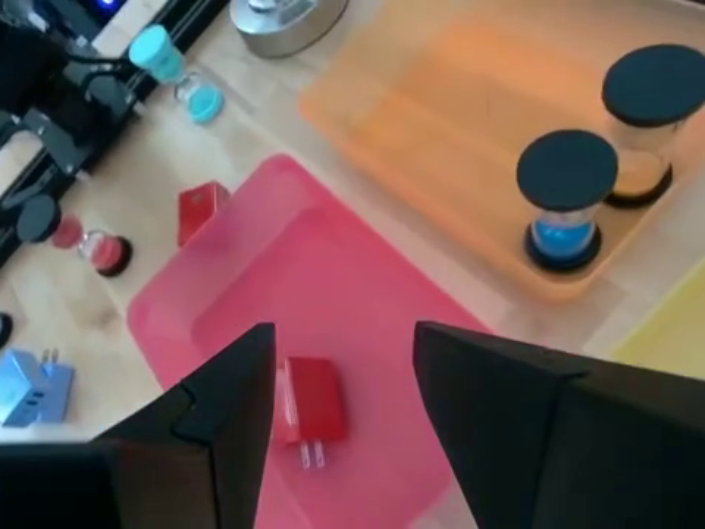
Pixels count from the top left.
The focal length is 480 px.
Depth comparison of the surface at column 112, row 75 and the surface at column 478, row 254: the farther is the surface at column 112, row 75.
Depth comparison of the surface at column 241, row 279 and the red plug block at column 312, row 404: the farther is the surface at column 241, row 279.
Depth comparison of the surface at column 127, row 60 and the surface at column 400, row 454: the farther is the surface at column 127, row 60.
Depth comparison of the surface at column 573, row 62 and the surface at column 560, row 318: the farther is the surface at column 573, row 62.
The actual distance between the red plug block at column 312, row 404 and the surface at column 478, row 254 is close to 161 millimetres.
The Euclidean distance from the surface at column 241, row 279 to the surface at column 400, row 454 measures 199 millimetres.
